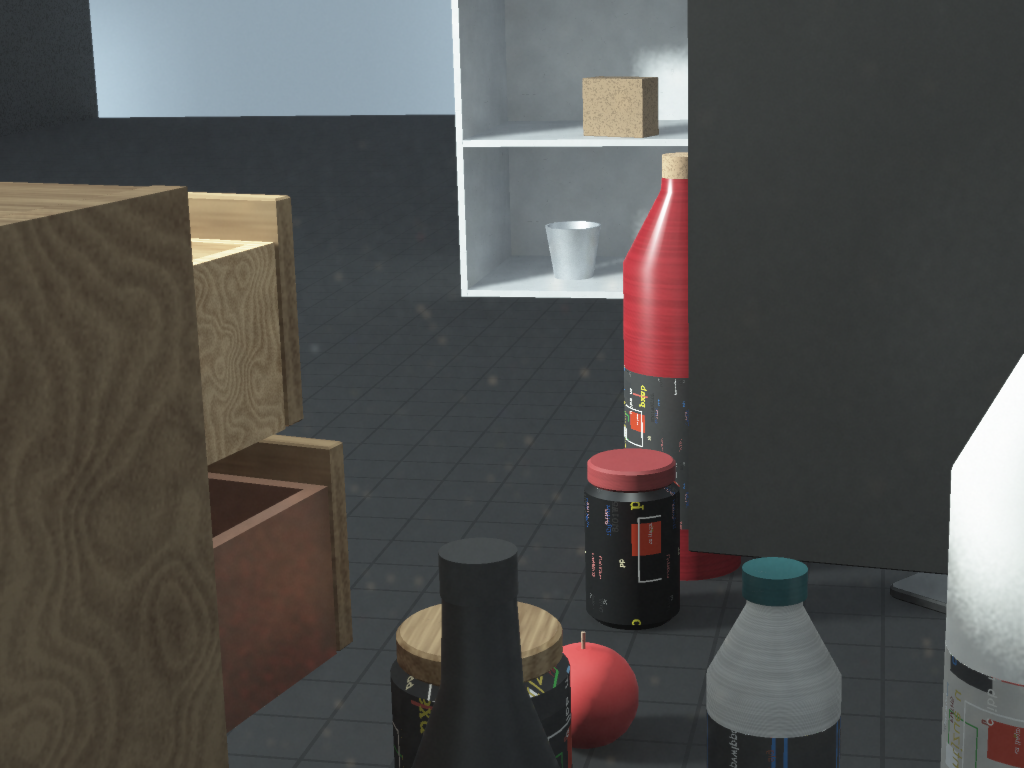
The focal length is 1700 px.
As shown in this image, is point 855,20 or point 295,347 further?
point 855,20

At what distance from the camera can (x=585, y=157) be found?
102.60 inches

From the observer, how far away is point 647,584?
1156 mm

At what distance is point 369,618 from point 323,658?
417 mm

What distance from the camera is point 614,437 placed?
5.415 ft

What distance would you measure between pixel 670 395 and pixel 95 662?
2.272 ft

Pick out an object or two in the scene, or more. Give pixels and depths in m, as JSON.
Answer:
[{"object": "jar", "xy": [632, 538], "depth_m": 1.147}]

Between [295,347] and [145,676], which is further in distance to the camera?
[295,347]

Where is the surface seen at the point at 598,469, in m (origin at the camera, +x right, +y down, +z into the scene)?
(0.059, 0.058, 1.151)

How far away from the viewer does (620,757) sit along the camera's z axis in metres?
0.98

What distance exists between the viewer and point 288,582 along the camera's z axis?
0.76m

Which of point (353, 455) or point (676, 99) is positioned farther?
point (676, 99)

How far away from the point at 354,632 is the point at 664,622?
215 millimetres

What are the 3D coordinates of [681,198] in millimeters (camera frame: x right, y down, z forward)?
(122, -133, 1219)

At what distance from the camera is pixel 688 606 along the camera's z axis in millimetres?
1210

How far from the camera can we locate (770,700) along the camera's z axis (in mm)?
764

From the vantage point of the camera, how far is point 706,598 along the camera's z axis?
1224 millimetres

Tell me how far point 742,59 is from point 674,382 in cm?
41.2
